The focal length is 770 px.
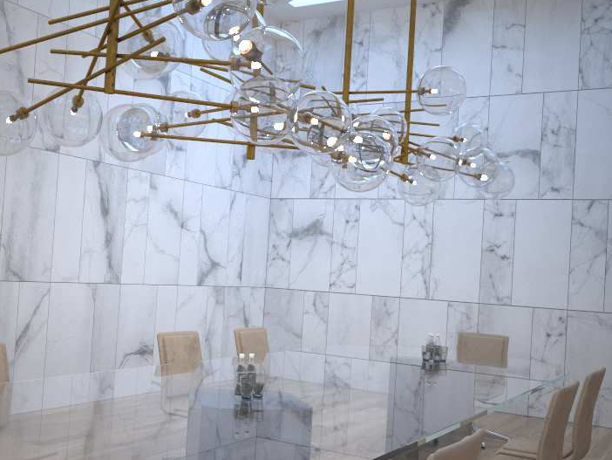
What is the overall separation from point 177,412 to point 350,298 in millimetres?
6902

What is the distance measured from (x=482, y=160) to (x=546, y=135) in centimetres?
429

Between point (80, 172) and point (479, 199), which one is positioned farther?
point (479, 199)

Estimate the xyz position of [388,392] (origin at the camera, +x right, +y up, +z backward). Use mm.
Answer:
(470, -928, -4442)

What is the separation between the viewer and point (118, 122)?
359cm

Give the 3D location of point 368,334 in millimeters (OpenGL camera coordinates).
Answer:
(802, -1353, -10034)

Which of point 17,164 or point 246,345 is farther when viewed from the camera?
point 17,164

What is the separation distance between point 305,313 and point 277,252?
0.95 metres

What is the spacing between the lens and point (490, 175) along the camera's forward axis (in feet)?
17.3

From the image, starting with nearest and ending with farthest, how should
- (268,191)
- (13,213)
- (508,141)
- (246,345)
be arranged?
1. (246,345)
2. (13,213)
3. (508,141)
4. (268,191)

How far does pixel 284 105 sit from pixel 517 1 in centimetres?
719

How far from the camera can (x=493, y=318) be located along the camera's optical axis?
930cm

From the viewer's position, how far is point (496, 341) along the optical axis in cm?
766

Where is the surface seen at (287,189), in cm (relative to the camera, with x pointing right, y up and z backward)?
(-26, 56, -1077)

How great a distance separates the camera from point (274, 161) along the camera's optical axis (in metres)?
10.9

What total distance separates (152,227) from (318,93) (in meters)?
5.60

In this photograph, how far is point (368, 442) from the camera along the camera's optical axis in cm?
305

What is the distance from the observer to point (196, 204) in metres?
9.35

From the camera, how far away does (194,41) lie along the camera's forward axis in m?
9.25

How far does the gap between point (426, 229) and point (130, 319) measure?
12.6 ft

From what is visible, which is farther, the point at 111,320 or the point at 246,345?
the point at 111,320

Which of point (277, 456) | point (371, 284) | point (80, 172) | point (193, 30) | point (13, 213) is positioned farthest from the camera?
point (371, 284)

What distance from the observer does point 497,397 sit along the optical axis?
454cm
